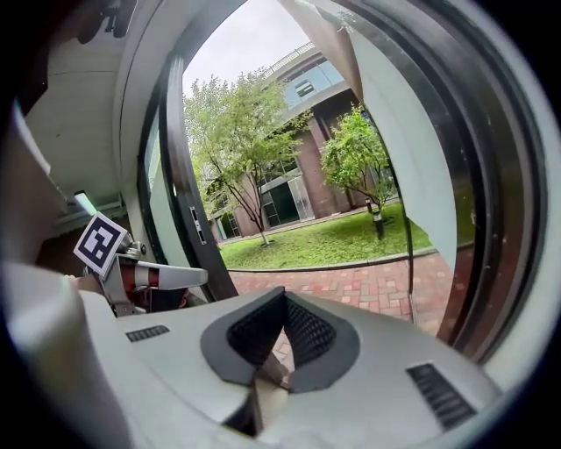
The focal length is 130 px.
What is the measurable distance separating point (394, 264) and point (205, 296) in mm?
1959

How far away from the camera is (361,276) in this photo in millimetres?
1428

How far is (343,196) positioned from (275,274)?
5150 millimetres

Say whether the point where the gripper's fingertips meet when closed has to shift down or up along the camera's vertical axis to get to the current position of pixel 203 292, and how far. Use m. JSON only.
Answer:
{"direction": "down", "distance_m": 0.246}

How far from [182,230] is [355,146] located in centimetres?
295.5

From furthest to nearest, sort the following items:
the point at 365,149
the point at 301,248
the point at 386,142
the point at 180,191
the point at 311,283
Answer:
the point at 301,248
the point at 365,149
the point at 311,283
the point at 386,142
the point at 180,191

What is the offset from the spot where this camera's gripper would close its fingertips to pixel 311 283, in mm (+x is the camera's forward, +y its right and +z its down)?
(1616, 435, 815)

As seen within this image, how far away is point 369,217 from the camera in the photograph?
349.0 centimetres

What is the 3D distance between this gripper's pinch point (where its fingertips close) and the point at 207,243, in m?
0.482

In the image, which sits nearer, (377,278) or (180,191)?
(180,191)

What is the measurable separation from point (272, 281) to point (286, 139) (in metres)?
3.509

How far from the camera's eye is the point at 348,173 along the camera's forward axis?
2.560 meters

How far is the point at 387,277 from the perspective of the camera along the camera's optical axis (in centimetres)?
119.2

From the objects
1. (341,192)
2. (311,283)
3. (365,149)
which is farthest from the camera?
(341,192)

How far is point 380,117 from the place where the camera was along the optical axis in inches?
17.92

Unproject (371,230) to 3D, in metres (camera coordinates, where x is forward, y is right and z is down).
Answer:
(2.604, 2.016, 0.184)

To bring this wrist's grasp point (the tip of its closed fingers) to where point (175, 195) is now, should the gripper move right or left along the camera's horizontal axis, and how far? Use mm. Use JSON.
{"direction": "left", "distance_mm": 408}

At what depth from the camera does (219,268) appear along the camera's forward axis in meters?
0.509

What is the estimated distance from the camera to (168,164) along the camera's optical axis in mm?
412

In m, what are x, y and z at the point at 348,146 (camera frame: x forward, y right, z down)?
(2.337, 1.396, -1.561)

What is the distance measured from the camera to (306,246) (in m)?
3.243

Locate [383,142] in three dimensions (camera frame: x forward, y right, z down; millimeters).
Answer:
(629, 646, -503)

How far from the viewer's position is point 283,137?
3.274 m

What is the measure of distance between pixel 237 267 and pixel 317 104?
7475 millimetres

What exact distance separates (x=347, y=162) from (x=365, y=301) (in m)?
2.640

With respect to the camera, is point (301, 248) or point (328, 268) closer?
point (328, 268)

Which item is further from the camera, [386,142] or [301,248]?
[301,248]
